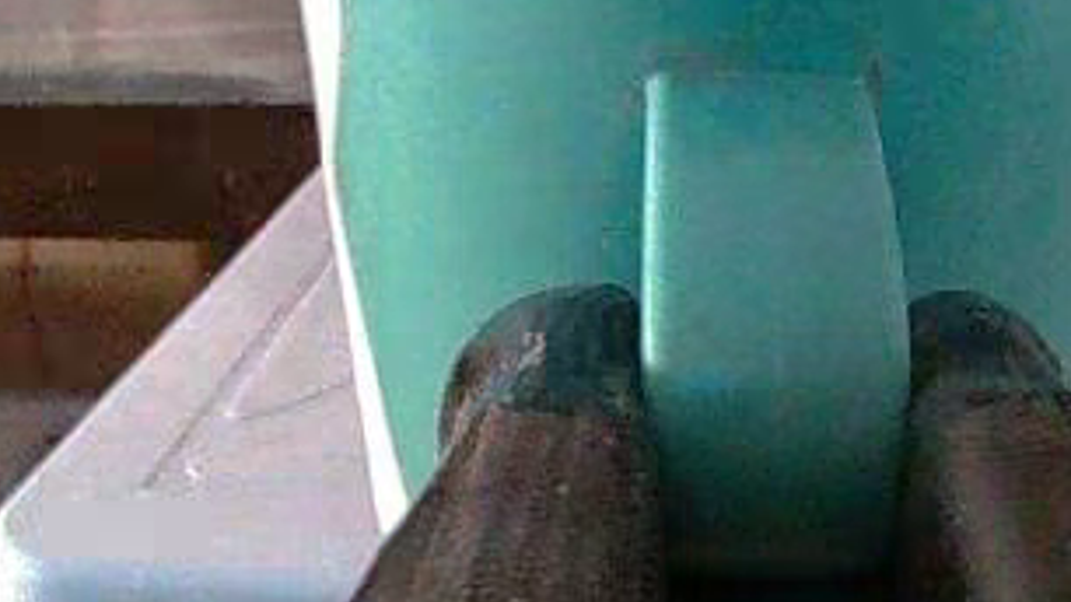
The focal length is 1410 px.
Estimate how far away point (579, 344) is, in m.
0.083
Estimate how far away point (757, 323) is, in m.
0.079
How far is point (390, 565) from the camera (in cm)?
6.9
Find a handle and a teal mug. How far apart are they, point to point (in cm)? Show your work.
Handle: pixel (771, 229), depth ≈ 8.3 cm
Teal mug: pixel (754, 33), depth ≈ 9.4 cm
Difference across the image ≈ 1.4 cm
Depth difference = 9.4 - 8.3 = 1.1 cm
Straight-line distance = √(difference across the image² + depth difference²) = √(1.4² + 1.1²) = 1.8 cm
